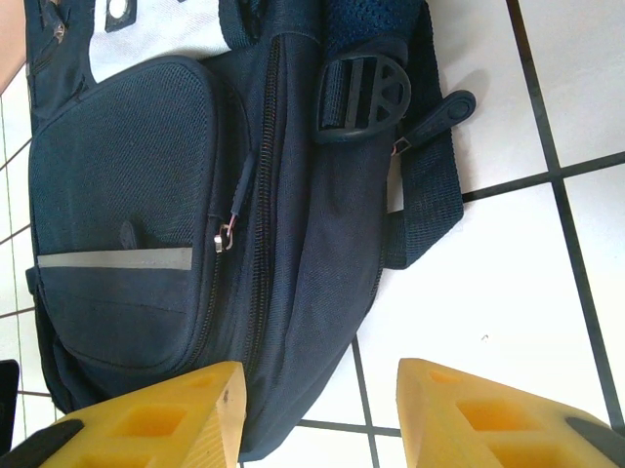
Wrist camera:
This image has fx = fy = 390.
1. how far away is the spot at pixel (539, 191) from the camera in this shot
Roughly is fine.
145mm.
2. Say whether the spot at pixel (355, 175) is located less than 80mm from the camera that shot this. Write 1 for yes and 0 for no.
0
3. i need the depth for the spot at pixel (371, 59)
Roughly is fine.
140mm.
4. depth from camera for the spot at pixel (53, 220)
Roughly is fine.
275mm.
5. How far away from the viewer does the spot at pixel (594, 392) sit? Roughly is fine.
135mm.
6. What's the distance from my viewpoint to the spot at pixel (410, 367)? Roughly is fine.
83mm.
